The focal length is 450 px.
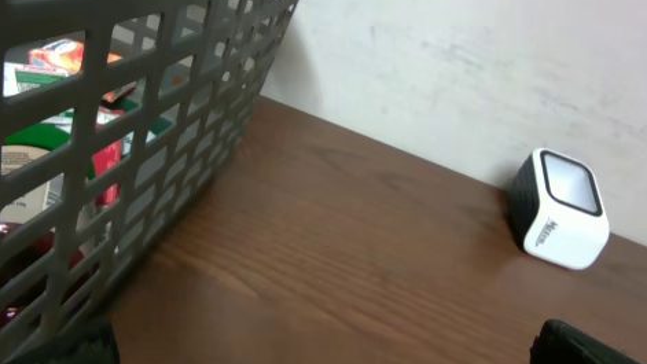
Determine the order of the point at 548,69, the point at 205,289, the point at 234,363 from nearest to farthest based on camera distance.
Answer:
the point at 234,363, the point at 205,289, the point at 548,69

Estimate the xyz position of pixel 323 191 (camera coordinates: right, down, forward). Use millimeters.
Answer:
(0, 10, 464)

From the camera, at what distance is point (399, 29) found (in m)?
0.55

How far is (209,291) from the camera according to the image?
12.06 inches

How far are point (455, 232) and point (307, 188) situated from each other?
0.17m

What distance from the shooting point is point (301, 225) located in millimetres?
404

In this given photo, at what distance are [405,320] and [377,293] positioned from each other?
0.03 meters

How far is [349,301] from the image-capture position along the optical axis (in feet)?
1.13

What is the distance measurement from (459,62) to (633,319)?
1.140 feet

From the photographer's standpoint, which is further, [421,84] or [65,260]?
[421,84]

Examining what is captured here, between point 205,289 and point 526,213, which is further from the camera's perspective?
point 526,213

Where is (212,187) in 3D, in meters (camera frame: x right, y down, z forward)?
(-0.101, 0.005, 0.405)

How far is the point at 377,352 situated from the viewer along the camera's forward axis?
1.025 ft

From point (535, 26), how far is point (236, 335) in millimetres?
483

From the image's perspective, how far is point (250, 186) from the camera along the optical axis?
426 mm

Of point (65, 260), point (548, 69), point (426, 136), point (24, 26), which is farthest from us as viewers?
point (426, 136)

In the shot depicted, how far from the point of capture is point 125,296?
0.28 meters

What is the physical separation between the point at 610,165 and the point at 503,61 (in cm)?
21.1

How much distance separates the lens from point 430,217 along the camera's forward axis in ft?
1.63

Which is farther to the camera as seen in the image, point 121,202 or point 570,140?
point 570,140

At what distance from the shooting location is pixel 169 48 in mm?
177

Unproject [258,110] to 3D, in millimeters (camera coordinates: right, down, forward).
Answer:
(-83, -91, 571)

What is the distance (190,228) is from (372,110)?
336 mm
